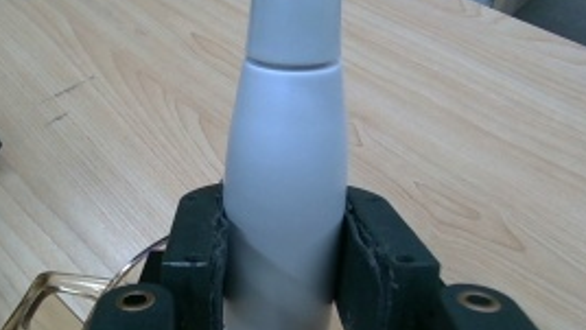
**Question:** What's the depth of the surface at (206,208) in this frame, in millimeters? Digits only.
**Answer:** 92

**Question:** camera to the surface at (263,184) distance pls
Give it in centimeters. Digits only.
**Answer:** 8

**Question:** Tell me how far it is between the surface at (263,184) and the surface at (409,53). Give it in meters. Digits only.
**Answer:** 0.28

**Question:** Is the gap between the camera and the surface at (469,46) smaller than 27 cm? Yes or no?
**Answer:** No.

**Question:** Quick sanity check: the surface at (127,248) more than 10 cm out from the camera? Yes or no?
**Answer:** Yes.

